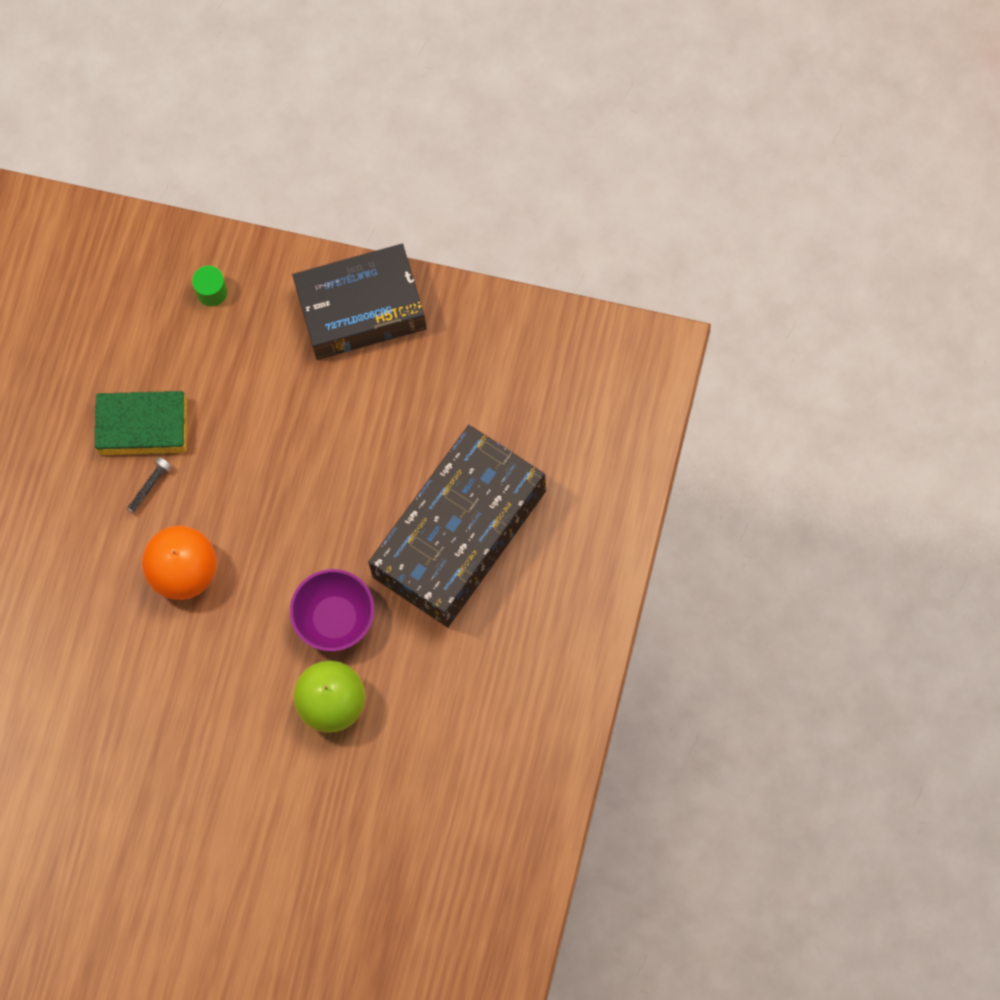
Operator: Find the distance between the spot at pixel 306,226 and the camera. In m, please.
Robot: 4.16 metres from the camera.
Operator: At what distance from the camera does the box near 359,301 appear (m)?
Robot: 3.12 metres.
Operator: For this image, determine the depth of the bolt near 150,483. In m, please.
Robot: The camera is 3.10 metres from the bolt near 150,483.
Operator: Please determine how far apart the bolt near 150,483 and the box near 359,301 are. In m, please.
Robot: About 0.28 metres apart.
Operator: Estimate the distance that separates the bowl near 332,610 and the spot at pixel 180,569. In m, please.
Robot: I get 0.16 metres.
